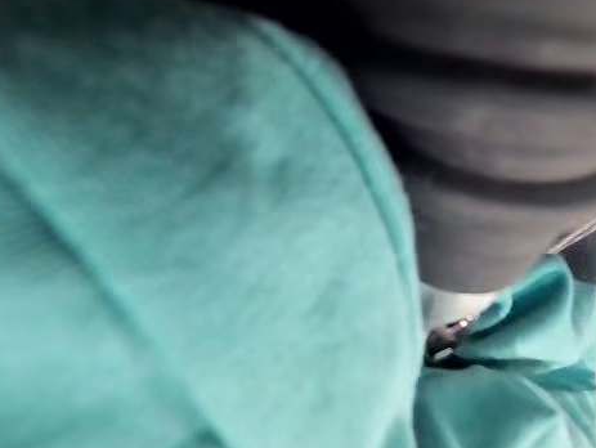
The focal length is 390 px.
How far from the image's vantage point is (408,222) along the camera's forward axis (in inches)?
2.53

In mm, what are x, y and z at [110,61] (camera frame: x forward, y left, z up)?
(42, 21, 18)

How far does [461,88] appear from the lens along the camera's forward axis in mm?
55

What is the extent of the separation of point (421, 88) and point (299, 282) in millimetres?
33

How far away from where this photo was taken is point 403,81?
57 mm

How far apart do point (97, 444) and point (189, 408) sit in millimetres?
12

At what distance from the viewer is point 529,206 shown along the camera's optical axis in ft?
0.237

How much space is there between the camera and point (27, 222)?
0.046 metres

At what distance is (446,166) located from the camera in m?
0.066

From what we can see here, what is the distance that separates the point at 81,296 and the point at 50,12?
0.034 metres

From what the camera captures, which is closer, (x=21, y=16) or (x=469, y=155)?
(x=21, y=16)

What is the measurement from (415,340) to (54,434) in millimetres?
56

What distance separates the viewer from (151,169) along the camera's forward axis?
1.81 inches

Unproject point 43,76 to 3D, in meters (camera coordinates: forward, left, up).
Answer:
(0.039, 0.027, 0.015)

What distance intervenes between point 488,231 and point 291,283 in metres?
0.047

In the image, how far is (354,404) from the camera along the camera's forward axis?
6.8cm

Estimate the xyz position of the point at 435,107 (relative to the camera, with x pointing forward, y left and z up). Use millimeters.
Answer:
(58, -20, 17)

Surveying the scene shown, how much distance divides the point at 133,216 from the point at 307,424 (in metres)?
0.043

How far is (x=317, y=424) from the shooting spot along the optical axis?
0.216 feet
